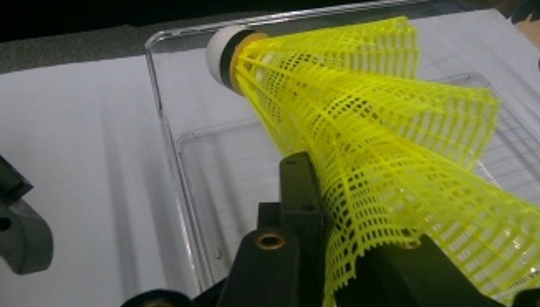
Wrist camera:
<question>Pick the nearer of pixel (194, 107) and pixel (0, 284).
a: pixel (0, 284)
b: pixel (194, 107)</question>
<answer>a</answer>
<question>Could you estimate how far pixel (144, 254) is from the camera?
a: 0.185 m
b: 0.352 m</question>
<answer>a</answer>
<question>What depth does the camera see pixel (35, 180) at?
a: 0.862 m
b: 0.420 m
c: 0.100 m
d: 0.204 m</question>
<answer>d</answer>
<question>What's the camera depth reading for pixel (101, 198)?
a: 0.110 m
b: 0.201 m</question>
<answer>b</answer>
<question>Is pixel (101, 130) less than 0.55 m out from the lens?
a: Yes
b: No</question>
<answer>a</answer>
